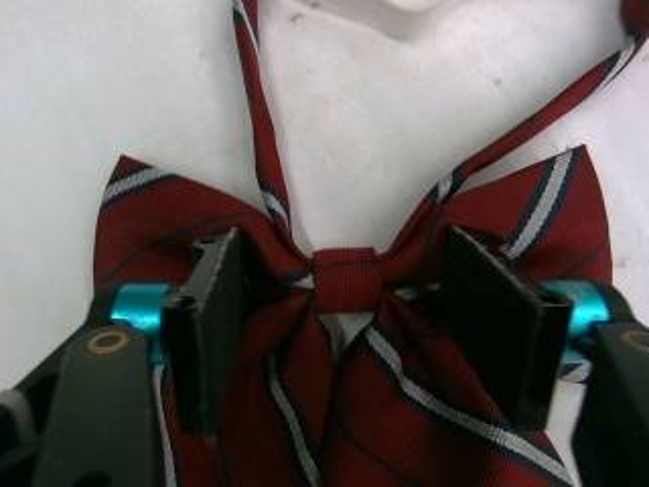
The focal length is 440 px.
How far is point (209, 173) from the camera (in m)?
0.12
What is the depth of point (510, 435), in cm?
8.3
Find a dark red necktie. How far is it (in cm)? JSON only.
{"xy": [386, 419], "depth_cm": 8.7}
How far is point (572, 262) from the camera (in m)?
0.09
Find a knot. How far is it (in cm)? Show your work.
Location: (347, 268)
Endpoints: (315, 280), (382, 280)
Span in the image = 382 - 315 = 67 px
True span ≈ 1.4 cm
Depth = focal length · true span / span in the image = 440 · 1.4 / 67 = 9.2 cm
